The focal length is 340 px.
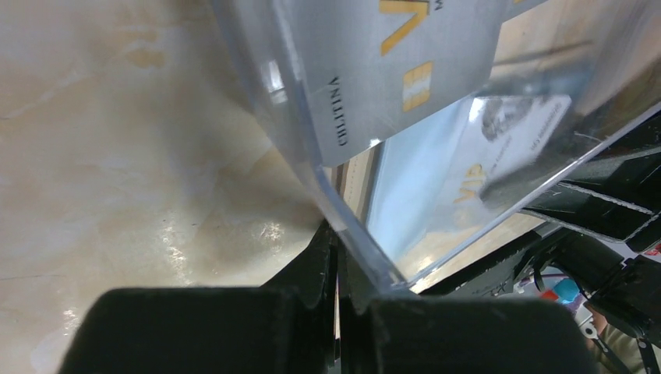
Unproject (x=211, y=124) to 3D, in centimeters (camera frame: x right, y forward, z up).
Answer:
(-3.4, 9.2, 1.7)

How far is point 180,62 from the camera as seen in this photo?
0.08m

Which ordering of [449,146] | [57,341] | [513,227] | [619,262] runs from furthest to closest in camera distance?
[619,262]
[513,227]
[449,146]
[57,341]

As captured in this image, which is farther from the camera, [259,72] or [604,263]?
[604,263]

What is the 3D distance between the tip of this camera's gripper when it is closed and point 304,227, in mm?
15

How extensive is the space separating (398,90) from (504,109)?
9.6 cm

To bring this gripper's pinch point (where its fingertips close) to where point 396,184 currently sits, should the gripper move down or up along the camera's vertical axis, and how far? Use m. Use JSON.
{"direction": "up", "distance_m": 0.020}

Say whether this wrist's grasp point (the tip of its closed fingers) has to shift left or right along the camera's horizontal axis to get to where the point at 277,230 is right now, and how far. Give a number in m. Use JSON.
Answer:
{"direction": "left", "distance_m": 0.023}

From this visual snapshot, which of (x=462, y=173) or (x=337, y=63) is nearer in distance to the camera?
(x=337, y=63)

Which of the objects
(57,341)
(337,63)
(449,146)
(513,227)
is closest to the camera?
(337,63)

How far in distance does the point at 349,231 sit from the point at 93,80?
0.09 metres

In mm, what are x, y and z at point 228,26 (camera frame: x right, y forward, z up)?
(-25, 78, 37)

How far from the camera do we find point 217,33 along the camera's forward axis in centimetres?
7.8

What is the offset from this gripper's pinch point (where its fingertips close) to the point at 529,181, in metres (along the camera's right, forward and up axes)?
(0.100, 0.023, 0.022)

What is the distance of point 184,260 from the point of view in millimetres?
118

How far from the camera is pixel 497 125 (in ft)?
0.51

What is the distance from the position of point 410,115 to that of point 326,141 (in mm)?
24

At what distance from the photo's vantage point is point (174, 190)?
0.10 metres

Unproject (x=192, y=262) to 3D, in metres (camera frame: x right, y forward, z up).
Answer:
(-0.051, 0.120, -0.027)

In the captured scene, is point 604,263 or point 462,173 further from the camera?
point 604,263

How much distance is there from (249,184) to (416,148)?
6.8 centimetres

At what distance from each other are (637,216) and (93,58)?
235 millimetres

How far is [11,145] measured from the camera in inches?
2.77

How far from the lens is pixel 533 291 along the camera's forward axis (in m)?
0.50

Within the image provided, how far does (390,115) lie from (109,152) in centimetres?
6.9

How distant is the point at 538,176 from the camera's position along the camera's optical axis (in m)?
0.17

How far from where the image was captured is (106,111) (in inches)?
2.99
